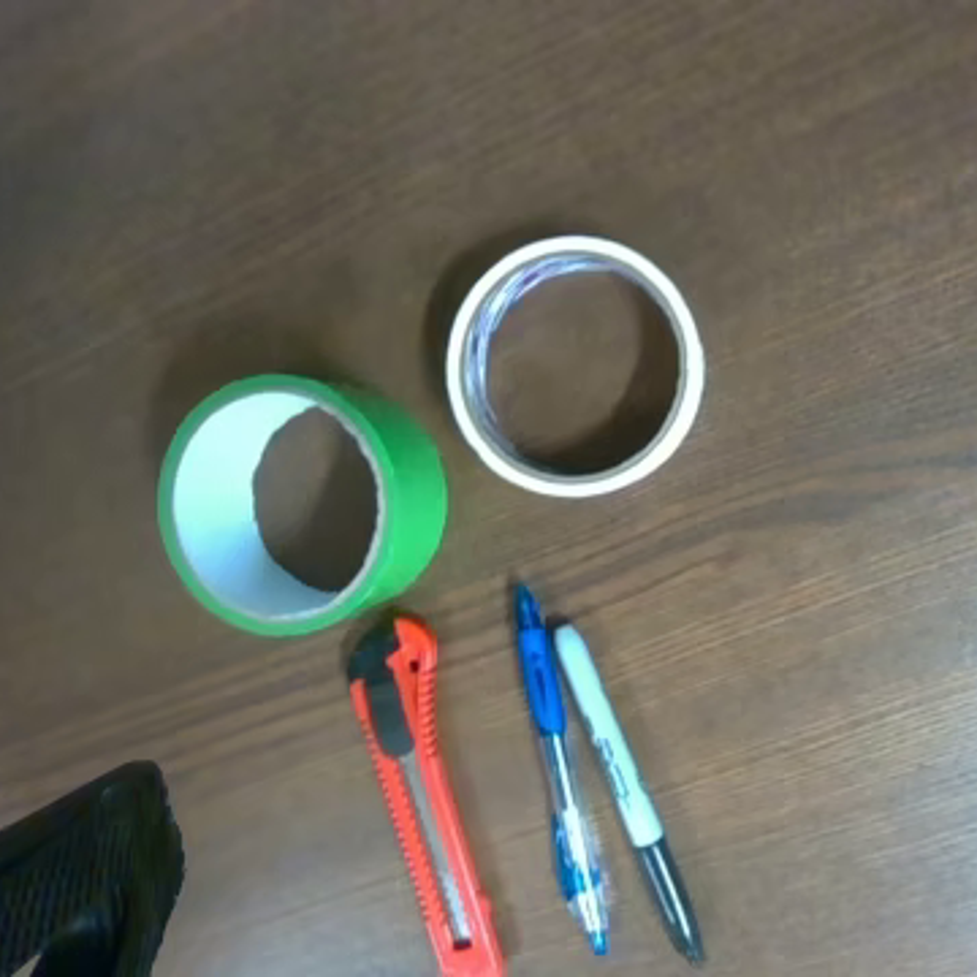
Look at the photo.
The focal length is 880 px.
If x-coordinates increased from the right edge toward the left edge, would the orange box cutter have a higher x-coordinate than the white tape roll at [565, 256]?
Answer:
yes
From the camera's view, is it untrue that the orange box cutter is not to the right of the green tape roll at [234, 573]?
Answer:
yes
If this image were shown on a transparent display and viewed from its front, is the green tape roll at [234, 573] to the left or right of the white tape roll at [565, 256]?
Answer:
left
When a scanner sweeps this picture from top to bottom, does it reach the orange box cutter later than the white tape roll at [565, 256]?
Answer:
yes
